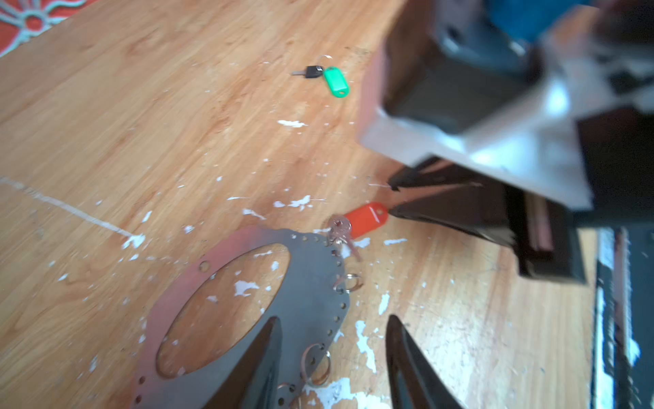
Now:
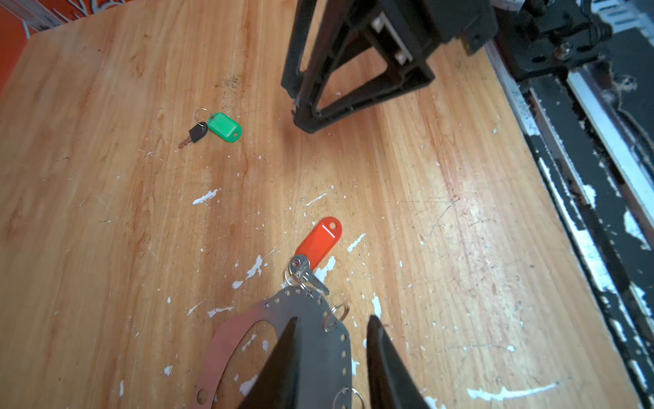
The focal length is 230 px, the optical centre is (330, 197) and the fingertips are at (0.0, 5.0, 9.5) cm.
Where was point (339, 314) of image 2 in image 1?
[349, 284]
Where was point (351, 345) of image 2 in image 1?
[345, 316]
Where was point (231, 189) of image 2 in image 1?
[315, 131]
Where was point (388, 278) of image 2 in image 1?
[406, 288]
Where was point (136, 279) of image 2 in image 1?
[203, 147]
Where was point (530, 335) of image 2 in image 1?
out of view
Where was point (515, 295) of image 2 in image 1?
[512, 382]
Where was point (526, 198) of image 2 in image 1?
[569, 312]
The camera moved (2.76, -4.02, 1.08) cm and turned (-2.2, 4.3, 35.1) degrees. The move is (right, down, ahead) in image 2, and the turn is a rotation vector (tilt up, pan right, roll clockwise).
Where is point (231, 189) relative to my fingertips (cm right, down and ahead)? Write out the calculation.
Match in image 1: (315, 131)
Lens distortion: small, but non-square pixels can throw off triangulation
Estimated depth ~ 23.1 cm
Right of the camera = (x - centre x) * depth / focal length = (231 - 330) * 23.1 / 230 = -9.9 cm
Down from the camera = (y - centre y) * depth / focal length = (189 - 197) * 23.1 / 230 = -0.8 cm
Offset = (right, down, depth) - fingertips = (-9.9, -0.8, 23.1) - (0.0, 5.0, 9.5) = (-9.9, -5.8, 13.6) cm
Between the fingers? no
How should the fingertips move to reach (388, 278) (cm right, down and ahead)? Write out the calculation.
Match in image 1: (406, 288)
Lens distortion: small
Without the rotation = (406, 288) rotated by (2.2, -4.3, -35.1) degrees = (422, 223)
Shift in y = 223 - 278 = -55 px
Pixels from centre = 223 - 197 = 26 px
Depth = (focal length * move down - pixels from centre * move ahead) / shift = (230 * (-4.02) - 26 * 1.08) / (-55) = (-924.6 - 28.08) / (-55) = -952.68 / (-55) = 17.3 cm
Right of the camera ~ 4.3 cm
Down from the camera ~ 5.7 cm
Offset = (right, down, depth) - fingertips = (4.3, 5.7, 17.3) - (0.0, 5.0, 9.5) = (4.3, 0.7, 7.8) cm
Between the fingers? no
